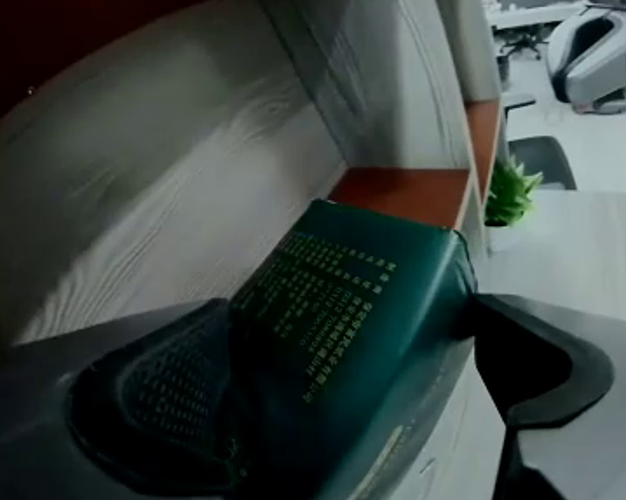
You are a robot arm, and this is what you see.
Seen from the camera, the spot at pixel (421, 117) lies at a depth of 17.4 centimetres.
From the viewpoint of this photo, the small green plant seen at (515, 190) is 37.6 centimetres away.
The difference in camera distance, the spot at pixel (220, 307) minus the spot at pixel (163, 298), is -6.0 centimetres.
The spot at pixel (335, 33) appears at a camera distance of 15.3 centimetres.
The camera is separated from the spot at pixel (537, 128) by 141.1 centimetres.
